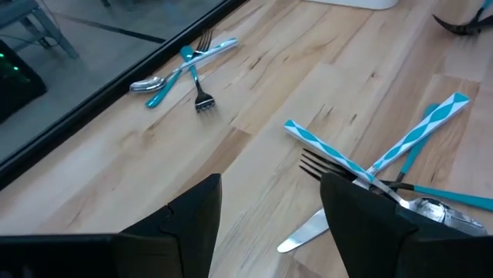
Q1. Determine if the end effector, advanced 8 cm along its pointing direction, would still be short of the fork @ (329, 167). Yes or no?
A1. yes

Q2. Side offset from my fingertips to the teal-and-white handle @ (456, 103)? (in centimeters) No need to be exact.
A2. From here, 19 cm to the right.

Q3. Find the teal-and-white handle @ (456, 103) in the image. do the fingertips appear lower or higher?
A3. In the image, the fingertips appear lower than the teal-and-white handle @ (456, 103).

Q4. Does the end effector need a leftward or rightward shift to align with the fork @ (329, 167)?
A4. Right.

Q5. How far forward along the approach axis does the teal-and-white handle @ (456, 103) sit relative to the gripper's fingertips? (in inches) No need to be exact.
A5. 5 in in the pointing direction.

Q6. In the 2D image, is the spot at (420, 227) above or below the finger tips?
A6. The spot at (420, 227) appears below the finger tips in the 2D image.

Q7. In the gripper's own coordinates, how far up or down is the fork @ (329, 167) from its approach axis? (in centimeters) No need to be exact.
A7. It's 5 cm down.

